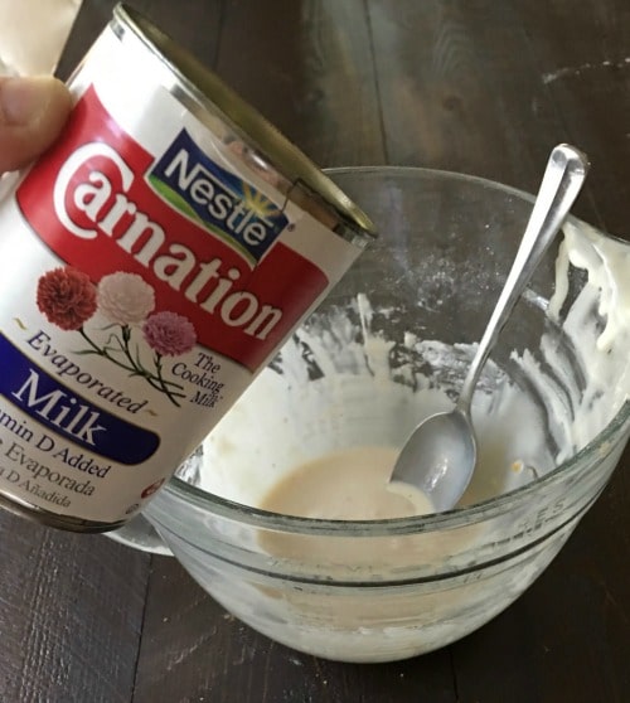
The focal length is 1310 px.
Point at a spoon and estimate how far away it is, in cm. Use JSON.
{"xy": [452, 428], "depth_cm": 52.3}
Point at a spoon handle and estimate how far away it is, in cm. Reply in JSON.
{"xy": [529, 250], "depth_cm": 46.9}
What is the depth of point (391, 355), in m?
0.572
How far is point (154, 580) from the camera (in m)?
0.491
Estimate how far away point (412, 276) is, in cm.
55.2
